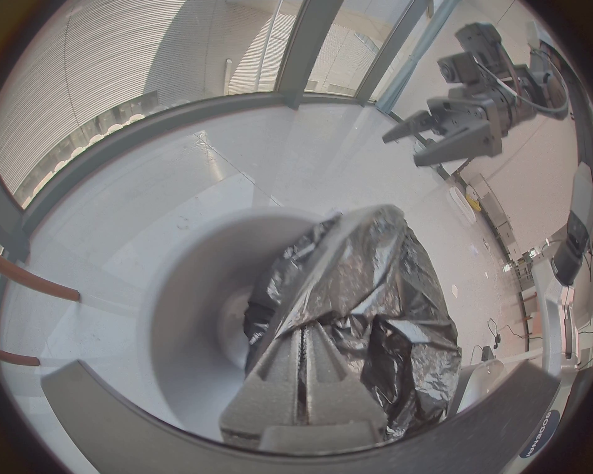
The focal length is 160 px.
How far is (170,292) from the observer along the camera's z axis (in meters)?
0.10

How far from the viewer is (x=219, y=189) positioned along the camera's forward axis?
41.4cm

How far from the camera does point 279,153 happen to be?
571 mm

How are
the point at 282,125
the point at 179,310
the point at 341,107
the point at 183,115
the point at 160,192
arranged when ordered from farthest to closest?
the point at 341,107
the point at 282,125
the point at 183,115
the point at 160,192
the point at 179,310

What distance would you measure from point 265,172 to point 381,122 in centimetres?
195.9

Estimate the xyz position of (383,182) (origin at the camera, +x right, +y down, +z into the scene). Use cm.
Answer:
(43.8, -27.3, 73.9)

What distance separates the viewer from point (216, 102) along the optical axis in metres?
0.55

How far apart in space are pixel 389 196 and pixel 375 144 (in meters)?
0.57

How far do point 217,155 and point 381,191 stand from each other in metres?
0.69

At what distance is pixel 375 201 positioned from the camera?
0.64 meters

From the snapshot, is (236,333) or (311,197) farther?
(311,197)

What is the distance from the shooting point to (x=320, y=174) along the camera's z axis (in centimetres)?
58.7

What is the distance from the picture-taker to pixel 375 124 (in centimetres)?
137.1

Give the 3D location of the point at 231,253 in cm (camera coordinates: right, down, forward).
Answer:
(-6.0, 1.5, 14.5)

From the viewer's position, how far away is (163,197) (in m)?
0.35

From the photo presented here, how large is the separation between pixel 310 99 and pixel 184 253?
138.2 centimetres

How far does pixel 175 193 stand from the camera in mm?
362

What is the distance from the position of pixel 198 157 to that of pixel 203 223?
254 mm

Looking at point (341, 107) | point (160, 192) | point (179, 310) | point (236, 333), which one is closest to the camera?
point (179, 310)

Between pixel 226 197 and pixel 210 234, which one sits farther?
pixel 226 197

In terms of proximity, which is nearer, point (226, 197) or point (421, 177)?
point (226, 197)

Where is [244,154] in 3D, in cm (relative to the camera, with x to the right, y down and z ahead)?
(-17.9, -28.1, 50.8)

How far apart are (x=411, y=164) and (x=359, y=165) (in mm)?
824
